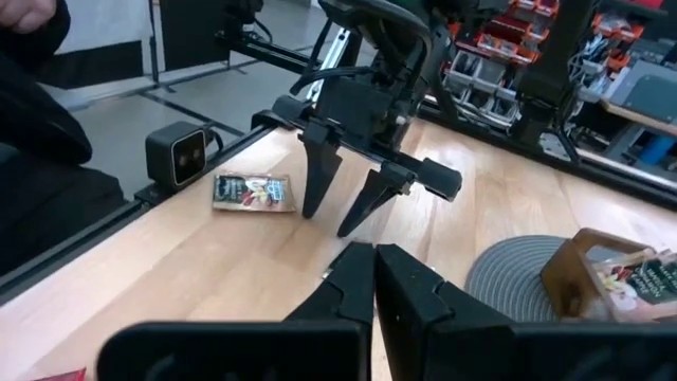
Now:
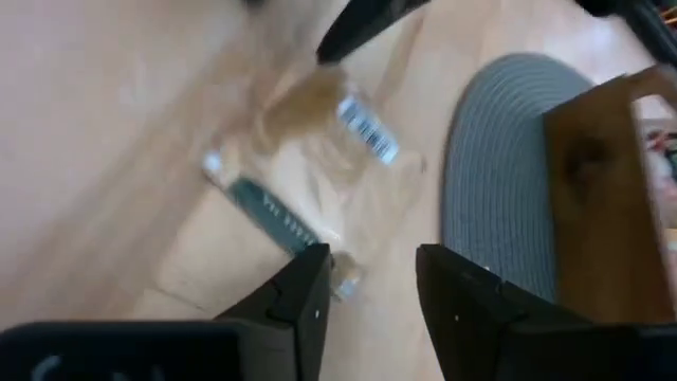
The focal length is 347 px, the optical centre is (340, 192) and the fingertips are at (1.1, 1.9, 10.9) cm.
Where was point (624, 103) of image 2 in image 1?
[575, 255]
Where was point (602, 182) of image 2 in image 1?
[584, 309]
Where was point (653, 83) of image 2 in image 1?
[587, 239]
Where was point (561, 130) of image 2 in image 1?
[551, 282]
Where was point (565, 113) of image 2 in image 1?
[550, 270]
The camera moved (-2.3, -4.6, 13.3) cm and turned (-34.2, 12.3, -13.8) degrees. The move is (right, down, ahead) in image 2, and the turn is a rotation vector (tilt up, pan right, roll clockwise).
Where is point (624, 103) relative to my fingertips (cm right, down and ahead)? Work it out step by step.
Match in image 1: (575, 255)
Lens distortion: small
Without the rotation = (575, 255) rotated by (34.2, -12.3, 13.8) degrees = (488, 89)
Shift in x = 488 − 624 = -136 px
Pixels from centre = 488 − 340 = 148 px
Depth = (focal length × move right − pixels from centre × move ahead) ÷ shift = (347 × (-2.3) − 148 × 13.3) ÷ (-136) = (-798.1 − 1968.4) ÷ (-136) = -2766.5 ÷ (-136) = 20.3 cm
Right of the camera ≈ 16.9 cm
Down from the camera ≈ -5.3 cm
From the fingertips = (right, down, depth) − fingertips = (16.9, -5.3, 20.3) − (1.1, 1.9, 10.9) = (15.8, -7.2, 9.4) cm
Between the fingers? no
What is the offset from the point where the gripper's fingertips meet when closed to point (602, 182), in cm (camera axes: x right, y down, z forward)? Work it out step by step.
Match in image 1: (584, 309)
Lens distortion: small
Without the rotation = (584, 309) rotated by (34.2, -12.3, 13.8) degrees = (471, 135)
Shift in x = 471 − 602 = -131 px
Pixels from centre = 471 − 340 = 131 px
Depth = (focal length × move right − pixels from centre × move ahead) ÷ shift = (347 × (-2.3) − 131 × 13.3) ÷ (-131) = (-798.1 − 1742.3) ÷ (-131) = -2540.4 ÷ (-131) = 19.4 cm
Right of the camera ≈ 14.9 cm
Down from the camera ≈ -0.5 cm
From the fingertips = (right, down, depth) − fingertips = (14.9, -0.5, 19.4) − (1.1, 1.9, 10.9) = (13.8, -2.4, 8.5) cm
Between the fingers? no
